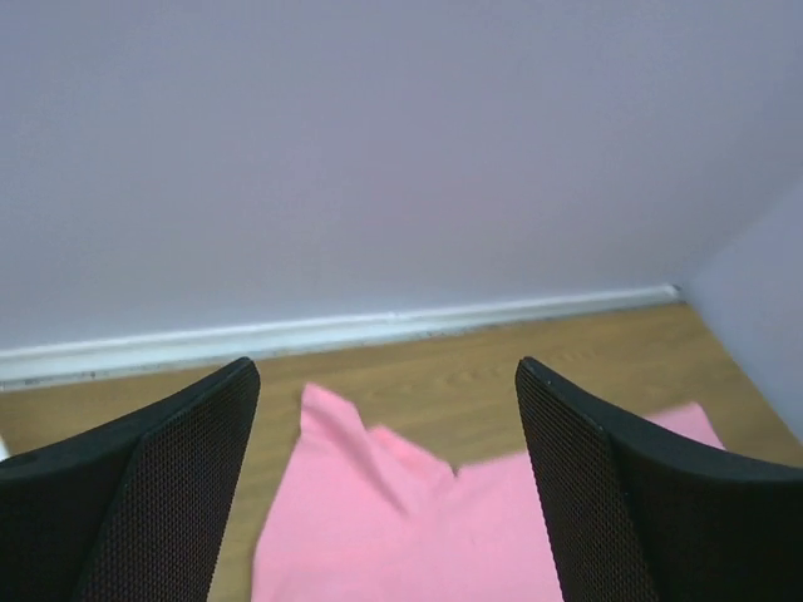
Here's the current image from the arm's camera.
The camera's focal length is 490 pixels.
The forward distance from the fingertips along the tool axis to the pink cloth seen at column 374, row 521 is 2.0 in.
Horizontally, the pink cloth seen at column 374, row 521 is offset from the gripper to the left.
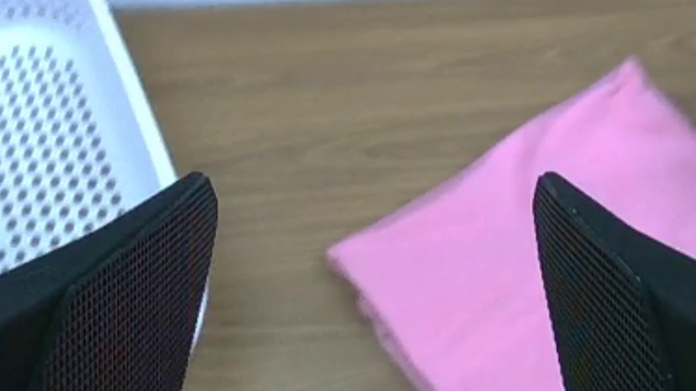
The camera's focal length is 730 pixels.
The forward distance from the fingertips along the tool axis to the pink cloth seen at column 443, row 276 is 4.9 in.
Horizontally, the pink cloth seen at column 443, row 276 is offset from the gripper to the right.
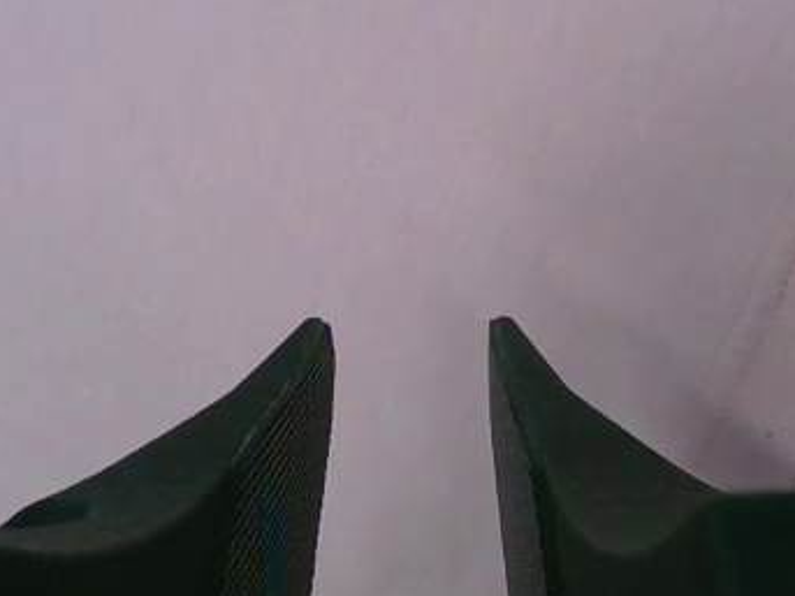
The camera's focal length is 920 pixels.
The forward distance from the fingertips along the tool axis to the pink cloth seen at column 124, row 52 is 5.2 in.
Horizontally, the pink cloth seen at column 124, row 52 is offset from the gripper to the left.
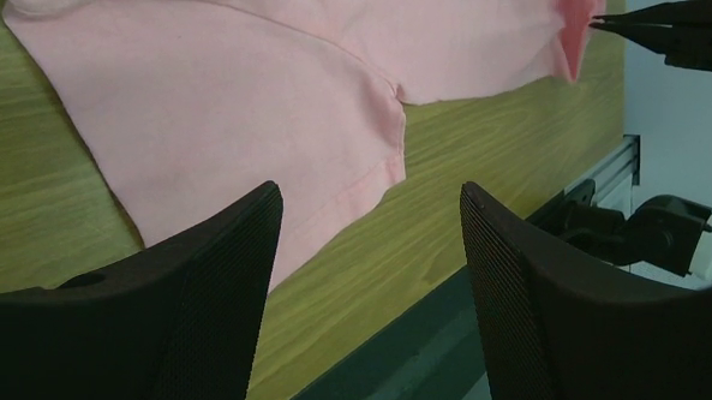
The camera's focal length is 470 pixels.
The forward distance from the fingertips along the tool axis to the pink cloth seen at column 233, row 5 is 4.5 in.
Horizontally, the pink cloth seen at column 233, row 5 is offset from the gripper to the left.
